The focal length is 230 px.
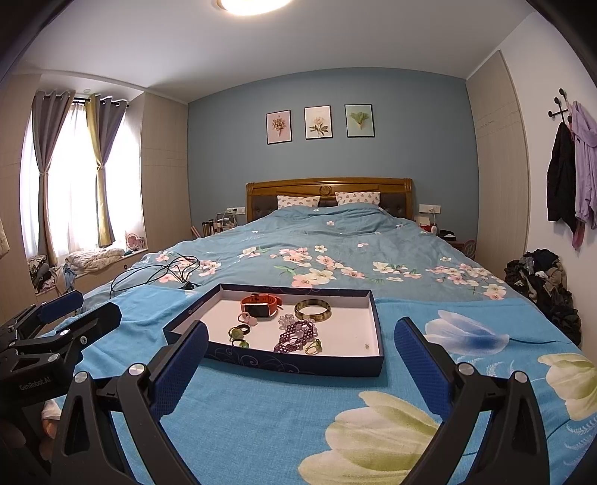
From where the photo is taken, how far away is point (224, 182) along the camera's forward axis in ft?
8.578

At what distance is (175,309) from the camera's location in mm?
386

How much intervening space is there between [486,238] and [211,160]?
3345 millimetres

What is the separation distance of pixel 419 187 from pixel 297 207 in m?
1.313

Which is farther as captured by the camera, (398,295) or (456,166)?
(456,166)

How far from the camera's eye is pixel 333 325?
344 mm

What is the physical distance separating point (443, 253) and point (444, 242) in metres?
0.225

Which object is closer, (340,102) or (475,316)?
(475,316)

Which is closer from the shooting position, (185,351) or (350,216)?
(185,351)

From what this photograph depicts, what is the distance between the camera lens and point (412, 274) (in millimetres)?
777

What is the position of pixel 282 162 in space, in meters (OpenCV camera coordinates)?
(-0.190, -1.068, 2.382)

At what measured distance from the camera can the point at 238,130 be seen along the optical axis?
2392 mm

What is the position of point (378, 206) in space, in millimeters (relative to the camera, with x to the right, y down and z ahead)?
(723, -481, 1997)

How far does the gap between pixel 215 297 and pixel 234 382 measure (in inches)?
8.91

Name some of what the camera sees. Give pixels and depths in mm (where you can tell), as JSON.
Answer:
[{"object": "brown-gold bangle", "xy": [312, 309]}, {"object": "pink ring", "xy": [247, 317]}, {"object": "shallow dark-blue box", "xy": [261, 359], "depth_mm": 249}, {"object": "orange-strapped watch", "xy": [261, 304]}, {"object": "black cable", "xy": [159, 271]}]

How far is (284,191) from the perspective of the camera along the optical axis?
2377mm

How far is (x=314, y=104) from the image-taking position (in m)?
2.113

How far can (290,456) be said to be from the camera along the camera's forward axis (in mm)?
140
